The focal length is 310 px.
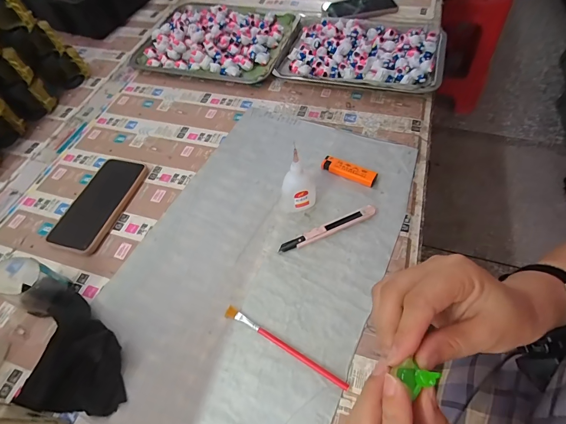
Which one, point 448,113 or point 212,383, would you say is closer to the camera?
point 212,383

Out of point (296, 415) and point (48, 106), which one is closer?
point (296, 415)

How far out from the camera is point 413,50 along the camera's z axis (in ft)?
1.873

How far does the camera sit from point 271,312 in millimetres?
359

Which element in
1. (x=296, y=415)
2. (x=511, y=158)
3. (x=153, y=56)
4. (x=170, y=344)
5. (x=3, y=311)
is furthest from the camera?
(x=511, y=158)

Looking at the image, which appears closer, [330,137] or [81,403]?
[81,403]

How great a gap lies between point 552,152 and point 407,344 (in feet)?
5.333

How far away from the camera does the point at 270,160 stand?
0.494 meters

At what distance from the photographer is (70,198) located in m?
0.486

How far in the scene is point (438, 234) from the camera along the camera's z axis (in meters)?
1.151

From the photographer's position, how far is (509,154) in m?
1.365

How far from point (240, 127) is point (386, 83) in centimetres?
26.0

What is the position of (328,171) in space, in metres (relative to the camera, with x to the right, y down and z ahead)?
(0.068, -0.061, 0.467)

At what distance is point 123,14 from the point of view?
74.9 cm

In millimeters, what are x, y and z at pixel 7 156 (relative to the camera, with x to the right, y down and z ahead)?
(-482, -97, 549)

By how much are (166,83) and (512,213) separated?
1302 millimetres

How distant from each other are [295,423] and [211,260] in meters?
0.202

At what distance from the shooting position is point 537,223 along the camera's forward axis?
47.05 inches

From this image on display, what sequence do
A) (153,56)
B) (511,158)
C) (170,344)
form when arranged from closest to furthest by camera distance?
(170,344)
(153,56)
(511,158)

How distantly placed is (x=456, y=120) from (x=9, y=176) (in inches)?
62.71

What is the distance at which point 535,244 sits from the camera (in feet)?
3.732

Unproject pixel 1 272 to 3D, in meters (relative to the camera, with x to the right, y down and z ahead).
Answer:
(-0.373, 0.080, 0.416)

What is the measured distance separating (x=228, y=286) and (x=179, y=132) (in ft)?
1.006
